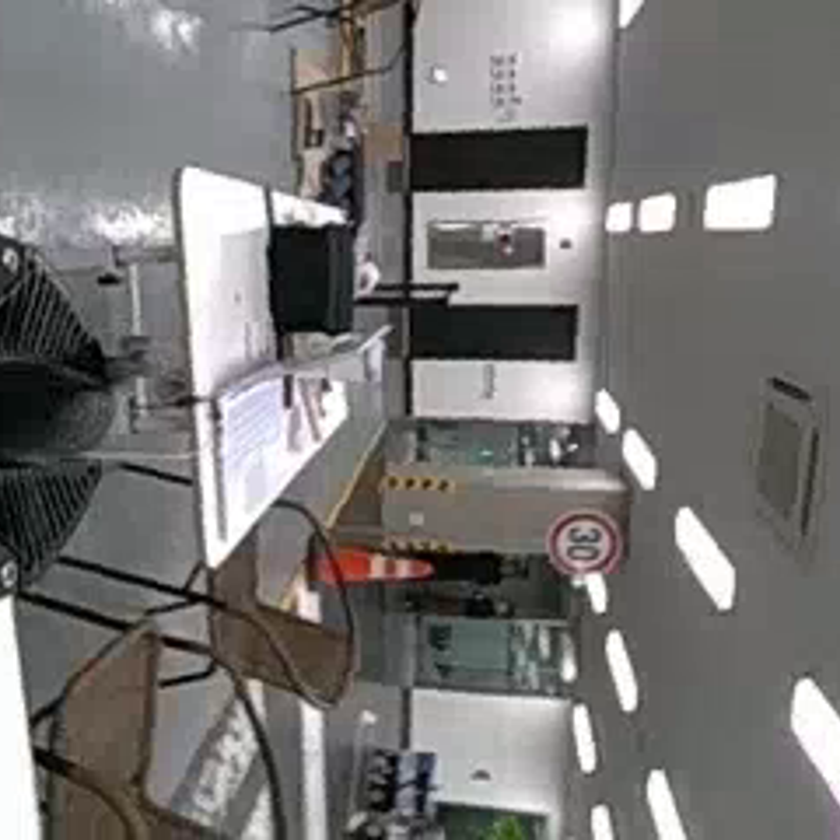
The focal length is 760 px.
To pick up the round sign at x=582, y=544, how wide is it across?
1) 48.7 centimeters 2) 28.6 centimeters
1) 48.7 centimeters
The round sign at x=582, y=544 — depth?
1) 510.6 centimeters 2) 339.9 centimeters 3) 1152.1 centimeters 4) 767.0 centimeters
1) 510.6 centimeters
